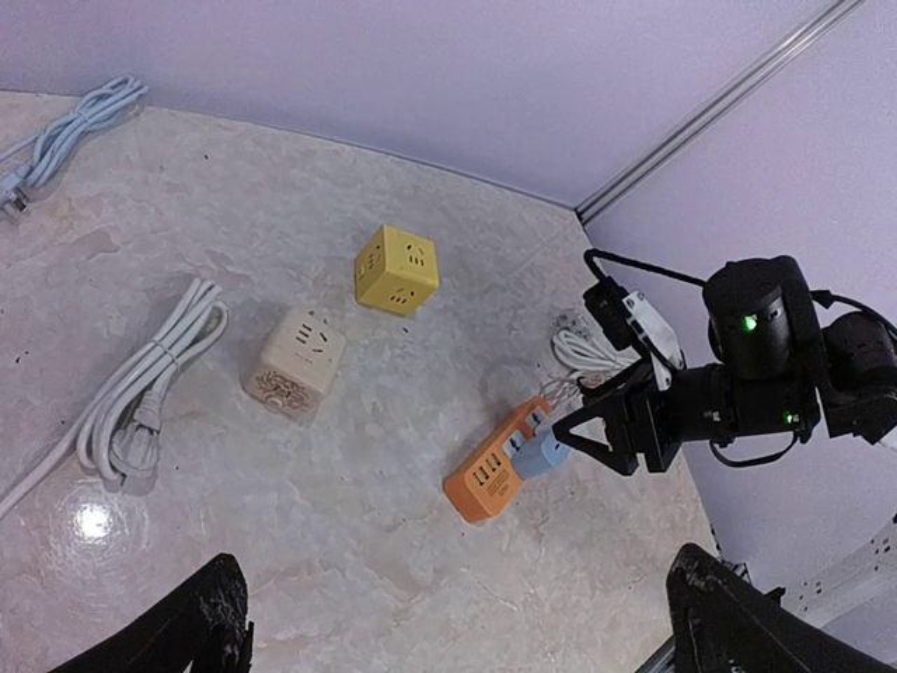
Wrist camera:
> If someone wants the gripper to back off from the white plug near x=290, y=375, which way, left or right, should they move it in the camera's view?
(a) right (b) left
a
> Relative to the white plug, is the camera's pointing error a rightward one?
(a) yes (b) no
a
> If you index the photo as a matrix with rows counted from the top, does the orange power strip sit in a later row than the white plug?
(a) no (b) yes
b
